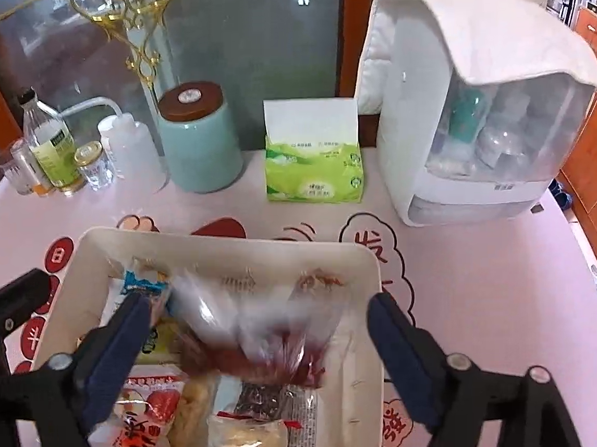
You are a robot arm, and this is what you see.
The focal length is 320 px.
**Question:** Would the box at (x=78, y=302) get closer to the centre if the camera's view shifted left?
**Answer:** yes

**Question:** To group a napkin with the teal canister, which side of the photo, right or left, should it be placed on?
**Answer:** left

